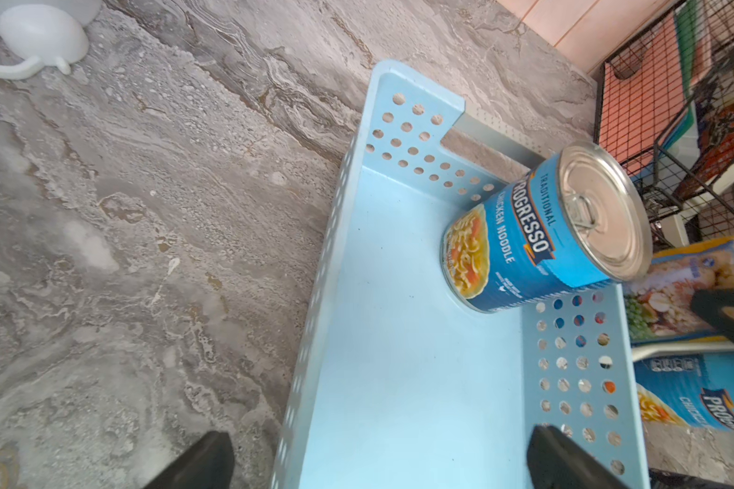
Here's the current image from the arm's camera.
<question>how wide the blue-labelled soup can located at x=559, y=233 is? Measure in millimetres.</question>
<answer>72 millimetres</answer>
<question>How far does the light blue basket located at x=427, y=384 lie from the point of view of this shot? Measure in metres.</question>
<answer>0.226 metres</answer>
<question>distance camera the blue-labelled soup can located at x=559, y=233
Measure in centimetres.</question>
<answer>17.2 centimetres</answer>
